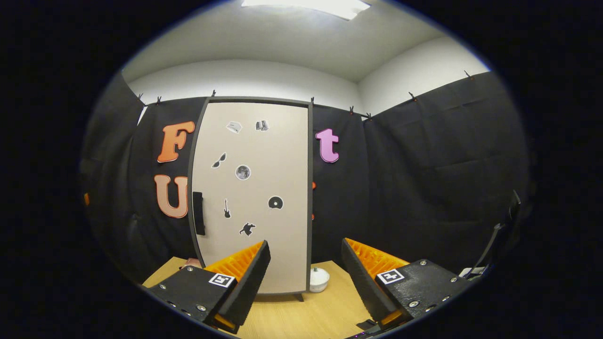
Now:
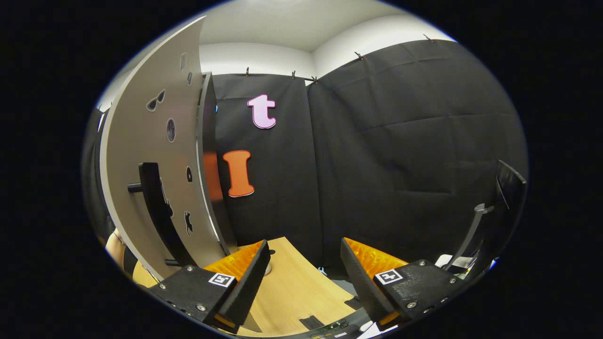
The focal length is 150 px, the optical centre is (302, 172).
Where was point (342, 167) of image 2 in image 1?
[394, 201]
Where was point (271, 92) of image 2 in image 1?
[335, 127]
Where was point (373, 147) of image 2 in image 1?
[424, 185]
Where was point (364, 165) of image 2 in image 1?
[414, 201]
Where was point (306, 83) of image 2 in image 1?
[362, 119]
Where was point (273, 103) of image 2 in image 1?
[337, 138]
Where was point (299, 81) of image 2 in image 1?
[357, 117]
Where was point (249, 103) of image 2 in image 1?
[317, 136]
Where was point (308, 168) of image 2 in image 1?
[362, 201]
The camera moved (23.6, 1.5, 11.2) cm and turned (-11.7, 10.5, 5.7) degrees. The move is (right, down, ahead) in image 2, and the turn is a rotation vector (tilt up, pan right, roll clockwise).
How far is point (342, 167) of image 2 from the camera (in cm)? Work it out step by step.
Same point in image 1: (394, 201)
Lens distortion: too large to triangulate
Depth ≈ 93.0 cm
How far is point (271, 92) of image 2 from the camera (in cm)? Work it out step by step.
Same point in image 1: (335, 127)
Lens distortion: too large to triangulate
Depth ≈ 98.7 cm
